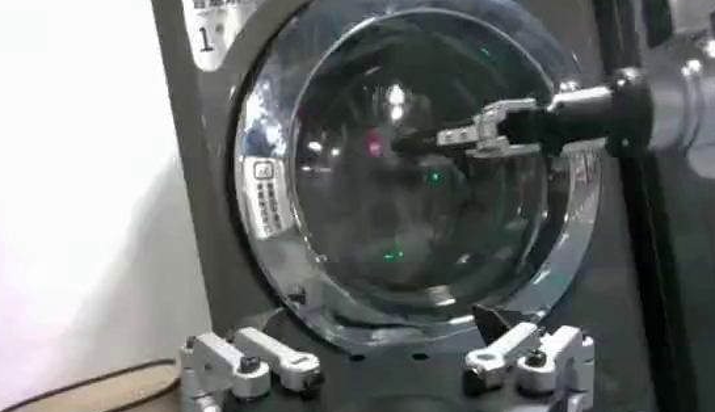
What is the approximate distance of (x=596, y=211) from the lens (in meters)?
0.62

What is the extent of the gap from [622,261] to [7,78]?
1.72m

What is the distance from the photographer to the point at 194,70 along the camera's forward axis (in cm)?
57.1

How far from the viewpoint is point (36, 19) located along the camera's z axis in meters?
1.36

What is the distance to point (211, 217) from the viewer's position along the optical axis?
1.917ft

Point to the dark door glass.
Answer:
(402, 192)

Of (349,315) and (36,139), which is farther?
(36,139)

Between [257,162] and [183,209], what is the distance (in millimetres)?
955

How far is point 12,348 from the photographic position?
4.346 feet

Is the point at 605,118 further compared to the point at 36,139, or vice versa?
the point at 36,139

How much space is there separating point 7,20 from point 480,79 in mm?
1502

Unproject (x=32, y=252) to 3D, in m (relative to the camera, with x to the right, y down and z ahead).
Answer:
(-1.014, 0.145, 1.340)

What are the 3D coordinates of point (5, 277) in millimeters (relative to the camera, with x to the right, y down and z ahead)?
(-1084, 220, 1326)

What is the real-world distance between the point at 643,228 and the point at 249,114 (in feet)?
2.11

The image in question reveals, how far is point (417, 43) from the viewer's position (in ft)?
2.02

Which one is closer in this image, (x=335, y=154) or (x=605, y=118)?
(x=605, y=118)

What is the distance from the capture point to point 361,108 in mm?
638

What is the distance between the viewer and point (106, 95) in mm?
1387
